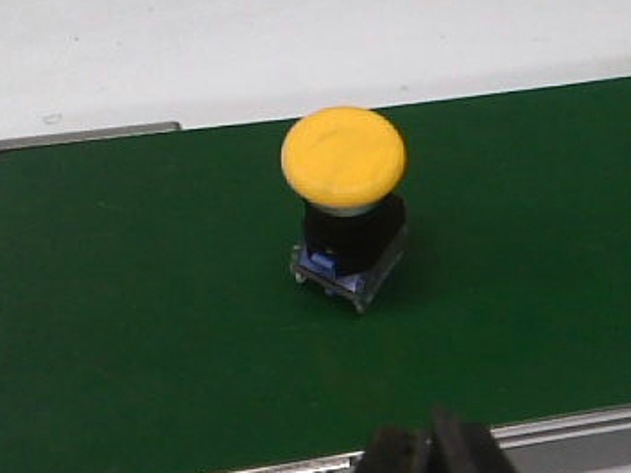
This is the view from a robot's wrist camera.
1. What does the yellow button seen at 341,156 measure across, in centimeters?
Looks like 3.7 centimeters.
